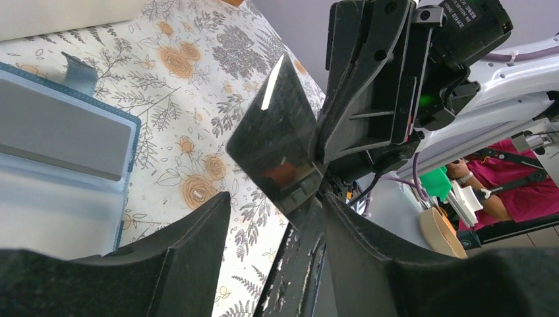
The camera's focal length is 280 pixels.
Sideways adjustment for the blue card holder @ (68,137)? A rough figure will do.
151 mm left
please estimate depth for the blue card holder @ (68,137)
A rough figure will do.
~202 mm
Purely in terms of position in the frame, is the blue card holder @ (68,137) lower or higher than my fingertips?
higher
